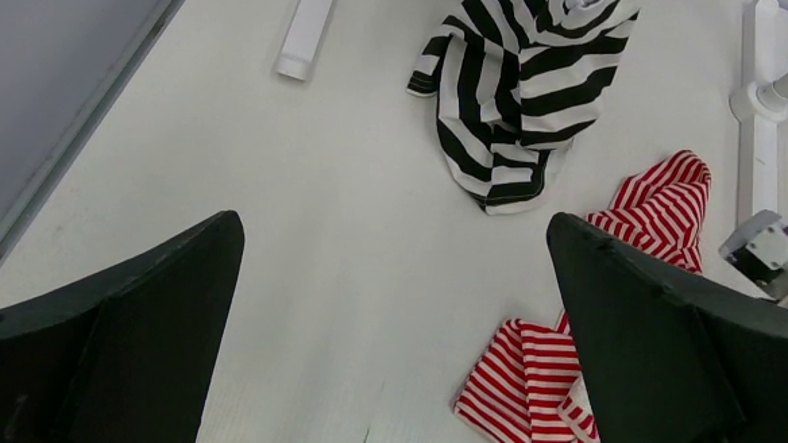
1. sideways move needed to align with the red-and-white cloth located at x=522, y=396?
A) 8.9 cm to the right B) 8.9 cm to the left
A
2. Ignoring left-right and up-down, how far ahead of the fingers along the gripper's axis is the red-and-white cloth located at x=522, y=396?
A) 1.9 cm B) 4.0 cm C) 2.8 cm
B
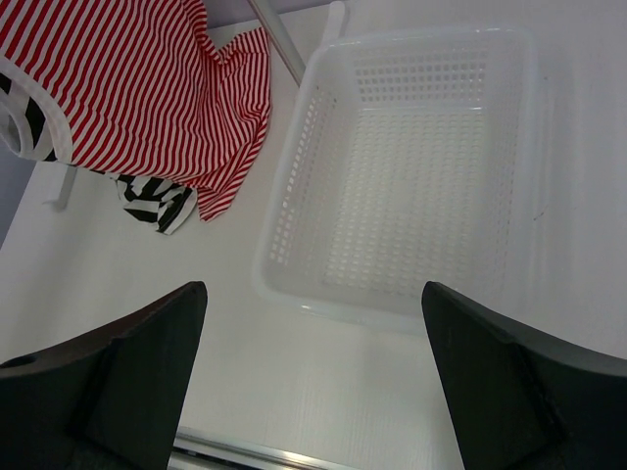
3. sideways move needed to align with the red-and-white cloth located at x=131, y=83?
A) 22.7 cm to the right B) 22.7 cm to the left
B
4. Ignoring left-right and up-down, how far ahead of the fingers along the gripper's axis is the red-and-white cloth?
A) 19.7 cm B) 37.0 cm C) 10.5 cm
B
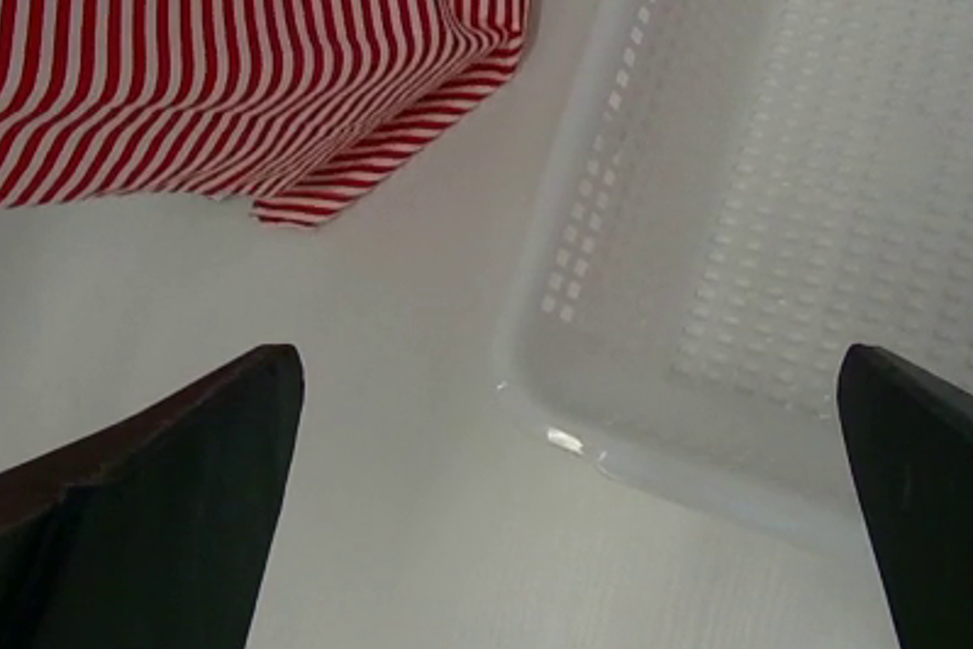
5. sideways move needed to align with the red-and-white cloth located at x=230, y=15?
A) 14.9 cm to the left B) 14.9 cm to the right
A
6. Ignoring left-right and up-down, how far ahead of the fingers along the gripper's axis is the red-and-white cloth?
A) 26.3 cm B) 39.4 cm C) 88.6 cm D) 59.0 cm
A
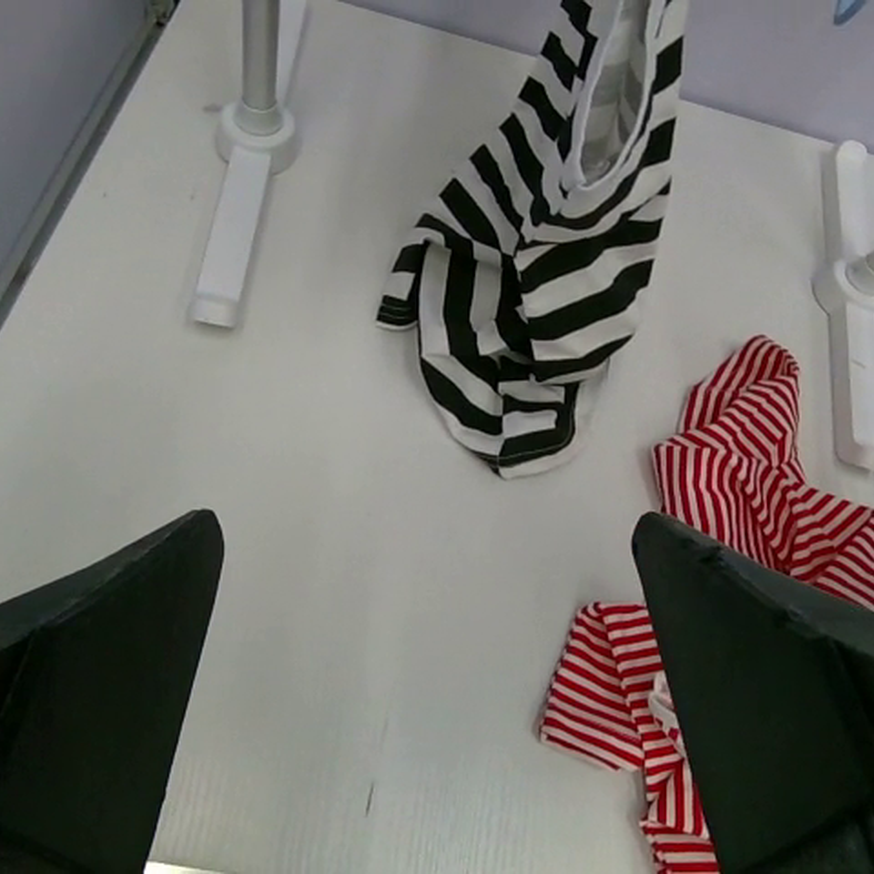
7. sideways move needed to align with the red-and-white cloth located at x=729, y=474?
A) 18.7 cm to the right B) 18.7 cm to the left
A
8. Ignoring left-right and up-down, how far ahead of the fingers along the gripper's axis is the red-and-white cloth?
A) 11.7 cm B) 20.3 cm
B
